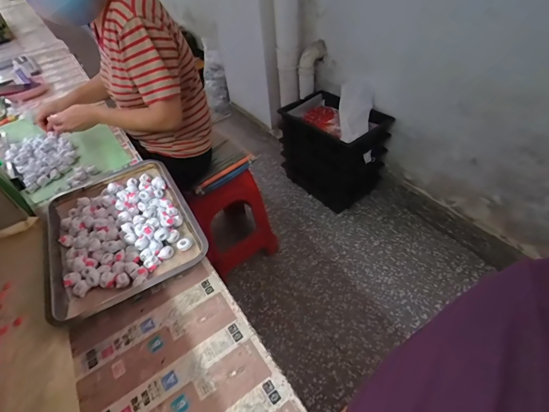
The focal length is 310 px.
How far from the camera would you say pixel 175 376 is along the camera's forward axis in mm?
422

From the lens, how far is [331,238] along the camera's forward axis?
130.4cm

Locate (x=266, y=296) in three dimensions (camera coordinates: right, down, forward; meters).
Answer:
(-0.033, 0.355, 1.231)

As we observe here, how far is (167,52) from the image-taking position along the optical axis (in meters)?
0.691

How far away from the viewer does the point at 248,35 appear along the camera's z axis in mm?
1546

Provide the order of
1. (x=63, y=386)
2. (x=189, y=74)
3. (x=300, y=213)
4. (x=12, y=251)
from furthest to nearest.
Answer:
1. (x=300, y=213)
2. (x=189, y=74)
3. (x=12, y=251)
4. (x=63, y=386)

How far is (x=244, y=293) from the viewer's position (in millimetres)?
1298

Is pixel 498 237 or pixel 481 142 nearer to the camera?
pixel 481 142

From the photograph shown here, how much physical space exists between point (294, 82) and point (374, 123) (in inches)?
16.98

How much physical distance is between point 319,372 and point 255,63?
4.672 feet

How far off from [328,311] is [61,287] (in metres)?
0.857

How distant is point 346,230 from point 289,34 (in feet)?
2.830

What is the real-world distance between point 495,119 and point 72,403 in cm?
105.9

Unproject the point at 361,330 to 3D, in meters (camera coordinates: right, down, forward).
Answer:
(0.299, 0.430, 1.076)

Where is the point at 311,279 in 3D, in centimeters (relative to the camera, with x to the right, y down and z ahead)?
(14.7, 28.7, 122.7)

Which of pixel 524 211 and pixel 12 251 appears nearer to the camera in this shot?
pixel 12 251

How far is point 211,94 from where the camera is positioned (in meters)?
1.987

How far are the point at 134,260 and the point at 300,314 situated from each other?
0.756m

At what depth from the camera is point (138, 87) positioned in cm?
73.1

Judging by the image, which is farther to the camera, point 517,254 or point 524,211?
point 517,254

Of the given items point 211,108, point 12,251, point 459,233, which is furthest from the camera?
point 211,108

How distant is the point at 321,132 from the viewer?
117.4 cm

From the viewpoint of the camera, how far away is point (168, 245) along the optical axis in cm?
55.9
